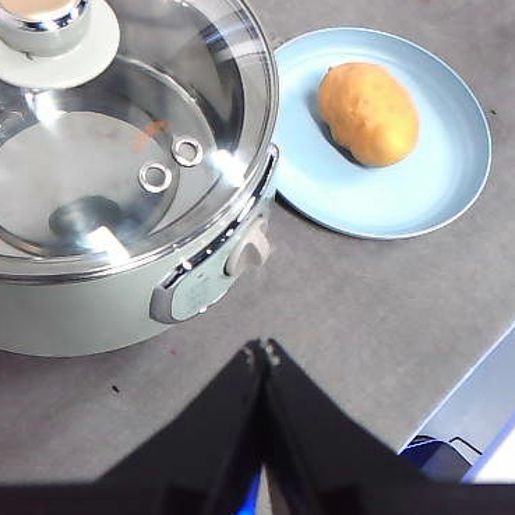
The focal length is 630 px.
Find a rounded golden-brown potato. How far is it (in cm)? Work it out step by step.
Position in the image: (367, 109)
Endpoints: (345, 64), (394, 163)
Size in pixels = √((394 - 345)² + (163 - 64)²) = 110 px
Actual size ≈ 8.5 cm
Depth = focal length · actual size / size in pixels = 630 · 8.5 / 110 = 48.7 cm
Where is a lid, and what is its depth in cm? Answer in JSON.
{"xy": [42, 91], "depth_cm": 30.7}
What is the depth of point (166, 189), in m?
0.416
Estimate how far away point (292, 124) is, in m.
0.513
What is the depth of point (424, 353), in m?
0.446
